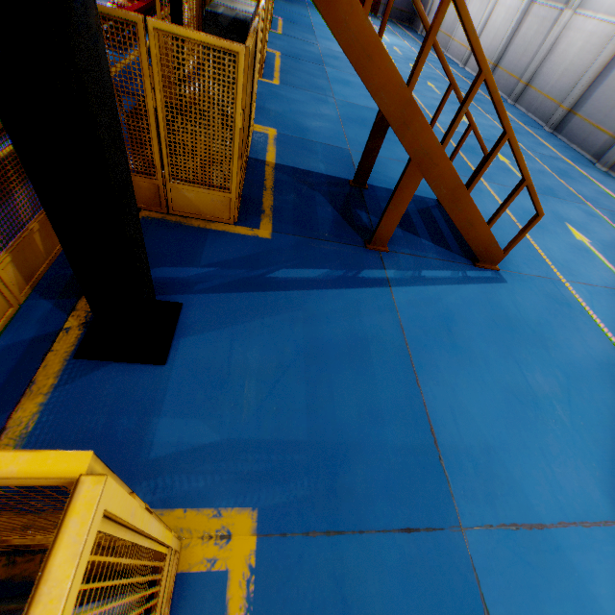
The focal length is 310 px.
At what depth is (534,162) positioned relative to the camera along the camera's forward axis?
1123 cm

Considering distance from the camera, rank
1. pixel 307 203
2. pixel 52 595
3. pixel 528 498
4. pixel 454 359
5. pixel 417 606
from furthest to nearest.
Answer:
pixel 307 203
pixel 454 359
pixel 528 498
pixel 417 606
pixel 52 595

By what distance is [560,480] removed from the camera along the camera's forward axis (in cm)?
341

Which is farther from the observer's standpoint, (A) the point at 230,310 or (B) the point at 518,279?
(B) the point at 518,279

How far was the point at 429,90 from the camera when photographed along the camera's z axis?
14898 mm

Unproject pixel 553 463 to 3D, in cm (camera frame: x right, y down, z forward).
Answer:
(282, 179, 352)

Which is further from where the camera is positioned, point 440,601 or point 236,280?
point 236,280

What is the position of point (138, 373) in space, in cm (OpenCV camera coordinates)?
(-168, 66, 307)

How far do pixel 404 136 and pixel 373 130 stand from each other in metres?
2.23

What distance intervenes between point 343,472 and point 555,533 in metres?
2.21

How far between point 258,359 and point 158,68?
3.39m

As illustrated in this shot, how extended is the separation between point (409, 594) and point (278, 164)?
22.5 ft

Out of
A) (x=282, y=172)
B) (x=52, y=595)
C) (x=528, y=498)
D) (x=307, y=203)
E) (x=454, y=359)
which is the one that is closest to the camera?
(x=52, y=595)

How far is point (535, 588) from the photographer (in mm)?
2693

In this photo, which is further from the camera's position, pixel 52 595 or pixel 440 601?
pixel 440 601

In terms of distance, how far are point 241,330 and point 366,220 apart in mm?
3549

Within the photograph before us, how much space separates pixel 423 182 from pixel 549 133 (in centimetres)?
1295

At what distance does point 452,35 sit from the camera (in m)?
25.4

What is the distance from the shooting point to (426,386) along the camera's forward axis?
3.79 metres

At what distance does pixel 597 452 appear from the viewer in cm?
377

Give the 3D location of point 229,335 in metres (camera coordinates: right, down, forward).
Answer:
(-0.91, 0.33, 3.59)

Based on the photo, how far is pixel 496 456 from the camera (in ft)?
11.2

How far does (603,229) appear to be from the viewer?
8.62 m
